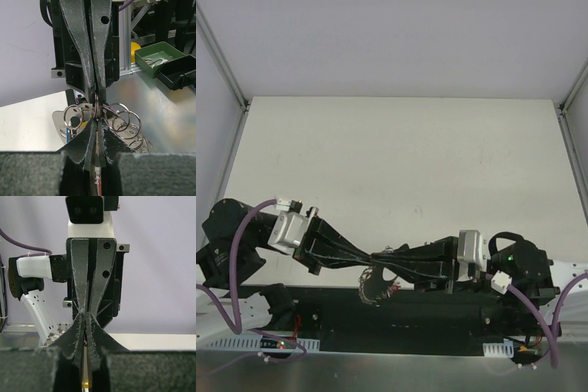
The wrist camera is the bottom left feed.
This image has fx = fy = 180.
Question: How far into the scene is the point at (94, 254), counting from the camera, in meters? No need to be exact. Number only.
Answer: 0.21

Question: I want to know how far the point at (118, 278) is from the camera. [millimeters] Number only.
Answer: 236

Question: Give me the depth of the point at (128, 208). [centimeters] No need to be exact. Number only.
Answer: 64

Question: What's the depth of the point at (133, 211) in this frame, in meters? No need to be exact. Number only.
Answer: 0.65

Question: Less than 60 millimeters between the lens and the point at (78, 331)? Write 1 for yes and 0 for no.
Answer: 0

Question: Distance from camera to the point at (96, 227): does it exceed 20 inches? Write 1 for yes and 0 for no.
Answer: 0

